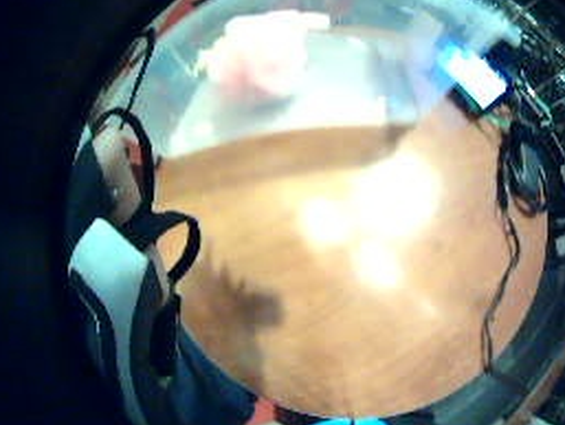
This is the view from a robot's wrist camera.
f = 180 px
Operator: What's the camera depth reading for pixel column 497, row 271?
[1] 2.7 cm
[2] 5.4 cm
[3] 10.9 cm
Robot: [3]
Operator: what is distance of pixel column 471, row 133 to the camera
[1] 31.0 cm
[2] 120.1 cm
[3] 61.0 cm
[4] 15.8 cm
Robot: [4]
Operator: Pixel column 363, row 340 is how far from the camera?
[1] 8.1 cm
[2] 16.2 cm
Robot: [2]
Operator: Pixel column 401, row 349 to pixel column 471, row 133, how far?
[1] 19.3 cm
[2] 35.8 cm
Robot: [2]
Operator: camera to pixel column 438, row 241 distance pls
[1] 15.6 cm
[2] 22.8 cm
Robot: [1]
